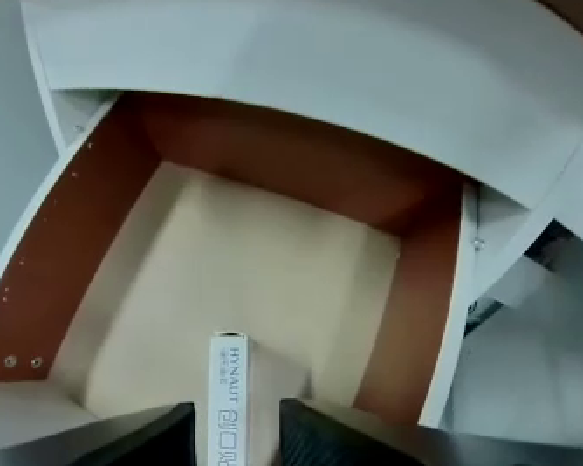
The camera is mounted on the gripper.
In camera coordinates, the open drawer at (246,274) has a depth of 25 cm.
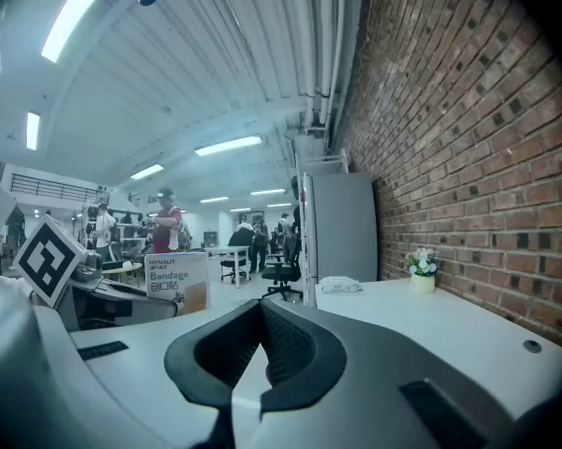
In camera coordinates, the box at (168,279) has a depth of 16 cm.
